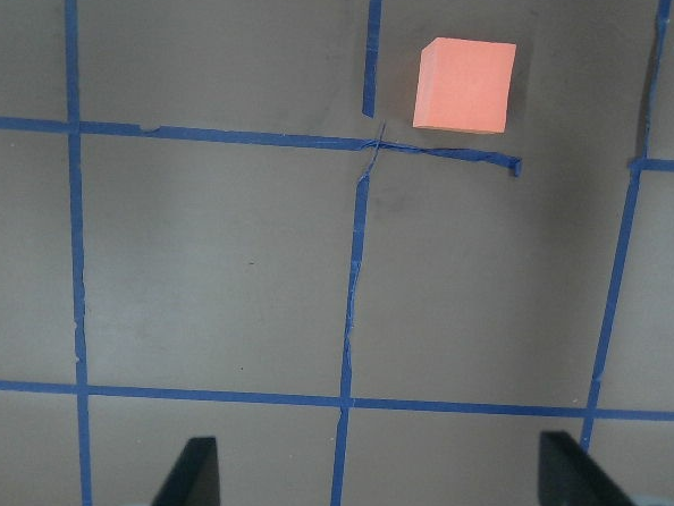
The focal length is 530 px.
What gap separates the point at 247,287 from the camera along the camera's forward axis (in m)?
0.47

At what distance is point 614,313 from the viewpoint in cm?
48.3

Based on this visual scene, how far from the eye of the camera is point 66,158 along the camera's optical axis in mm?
439

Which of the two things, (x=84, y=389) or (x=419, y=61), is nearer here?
(x=419, y=61)

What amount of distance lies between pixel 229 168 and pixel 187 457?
34.1cm

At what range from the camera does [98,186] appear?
0.45 m

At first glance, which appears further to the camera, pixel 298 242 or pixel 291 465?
pixel 291 465

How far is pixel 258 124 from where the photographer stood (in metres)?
0.44

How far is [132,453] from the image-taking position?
0.50 meters

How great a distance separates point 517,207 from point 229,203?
24.9cm

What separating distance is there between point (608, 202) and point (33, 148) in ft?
1.61

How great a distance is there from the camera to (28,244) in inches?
17.86

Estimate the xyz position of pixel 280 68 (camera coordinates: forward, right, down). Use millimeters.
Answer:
(429, -46, -150)

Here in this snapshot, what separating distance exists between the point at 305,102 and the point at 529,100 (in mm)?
186

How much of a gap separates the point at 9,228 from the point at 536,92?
461 millimetres

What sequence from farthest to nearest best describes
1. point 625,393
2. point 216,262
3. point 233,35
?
point 625,393
point 216,262
point 233,35

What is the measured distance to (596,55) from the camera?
0.43 m

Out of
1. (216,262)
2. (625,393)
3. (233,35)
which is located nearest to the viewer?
(233,35)

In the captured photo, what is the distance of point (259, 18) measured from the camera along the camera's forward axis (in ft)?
1.38

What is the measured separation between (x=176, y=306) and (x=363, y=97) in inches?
9.62

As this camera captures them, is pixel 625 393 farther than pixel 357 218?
Yes

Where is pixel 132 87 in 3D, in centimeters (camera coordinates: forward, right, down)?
(42.9, -16.7, -13.4)

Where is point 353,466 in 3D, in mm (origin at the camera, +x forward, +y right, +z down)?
(509, 16, 208)
